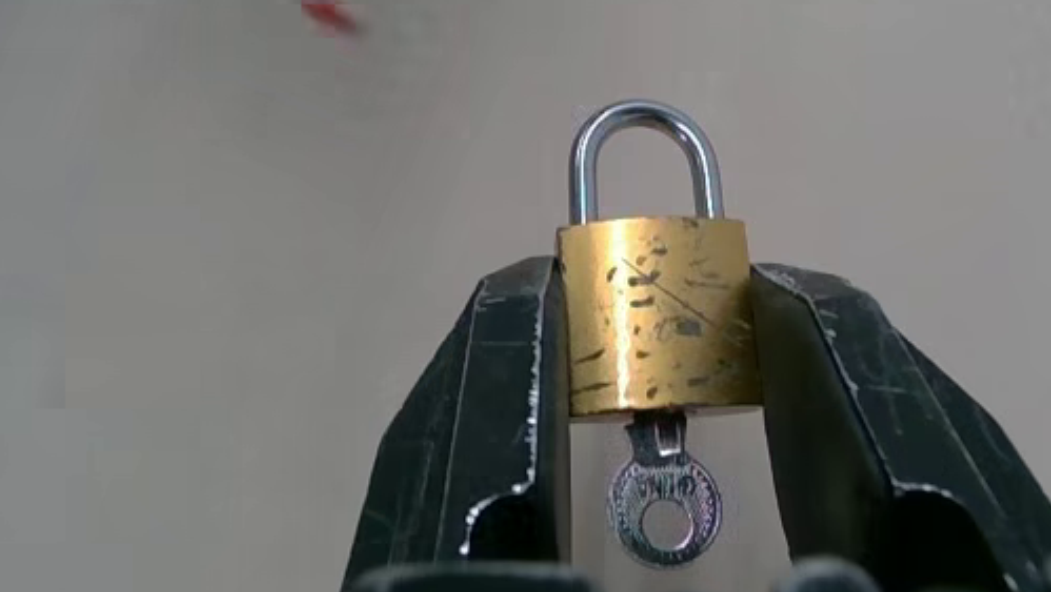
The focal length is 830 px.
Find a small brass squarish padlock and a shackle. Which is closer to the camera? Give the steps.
Small brass squarish padlock: at (653, 283), depth: about 9.7 cm
Shackle: at (620, 114), depth: about 12.1 cm
Depths: 9.7 < 12.1
Answer: small brass squarish padlock
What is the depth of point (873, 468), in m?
0.063
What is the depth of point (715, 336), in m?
0.096
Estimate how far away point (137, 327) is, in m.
0.136
